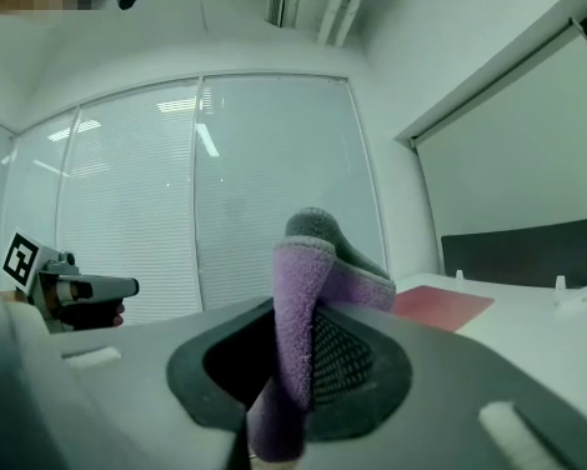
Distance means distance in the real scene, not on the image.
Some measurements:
Pixel column 380, row 79 and pixel column 437, row 203: distance?
Approx. 48.6 inches
What's the depth of pixel column 387, row 255 in this frame?
Approx. 49.2 inches
How far does the camera sit from pixel column 212, row 129?
Approx. 44.6 inches
If you measured straight from pixel column 387, row 255 to pixel column 206, row 145 with a ruler, what would you get?
Approx. 57.7 inches
